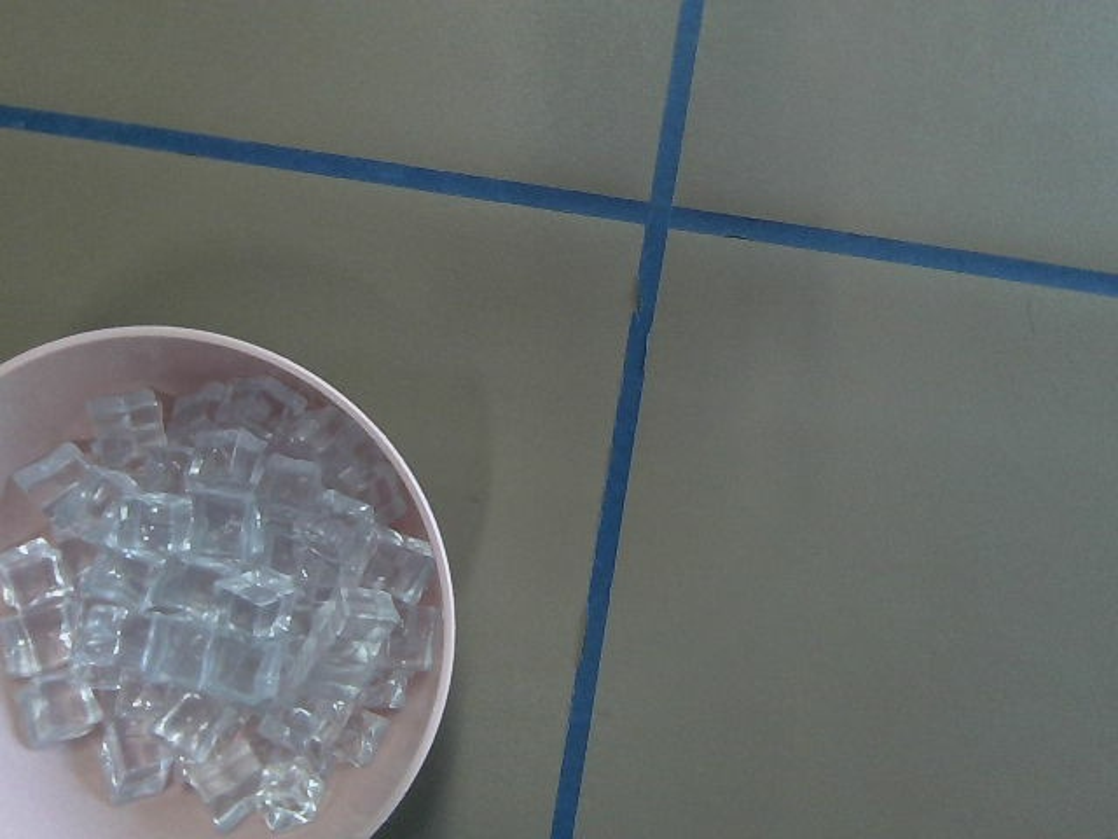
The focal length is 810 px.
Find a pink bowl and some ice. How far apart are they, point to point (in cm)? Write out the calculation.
Pink bowl: at (53, 790), depth: about 31.2 cm
Ice: at (60, 708), depth: about 31.8 cm
Offset across the image: about 3.0 cm
Depth offset = 31.8 - 31.2 = 0.6 cm
Distance = sqrt(offset across the image^2 + depth offset^2) = sqrt(3.0^2 + 0.6^2) = 3.1 cm
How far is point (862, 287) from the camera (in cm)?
36.5
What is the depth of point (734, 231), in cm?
36.5
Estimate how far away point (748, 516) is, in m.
0.37
